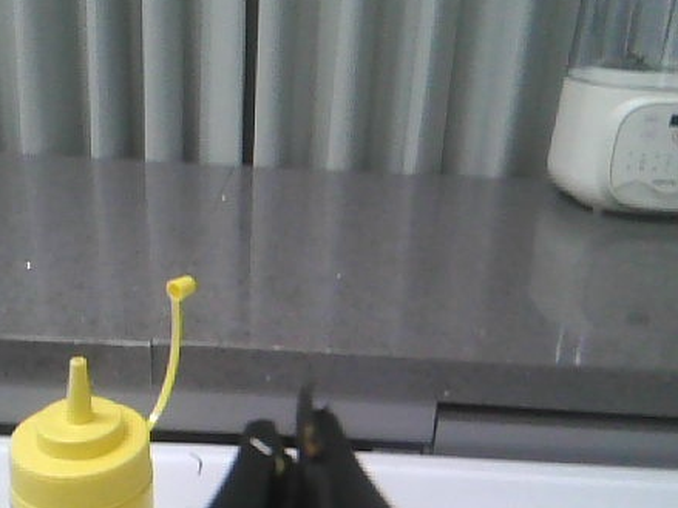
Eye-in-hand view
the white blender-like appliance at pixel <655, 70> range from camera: 1025 millimeters.
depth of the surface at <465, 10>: 1162 millimeters.
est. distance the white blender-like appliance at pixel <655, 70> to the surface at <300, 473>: 1043 millimeters.
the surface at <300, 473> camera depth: 103 millimeters.
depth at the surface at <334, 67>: 1154 millimeters.
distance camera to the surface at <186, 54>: 1168 millimeters.
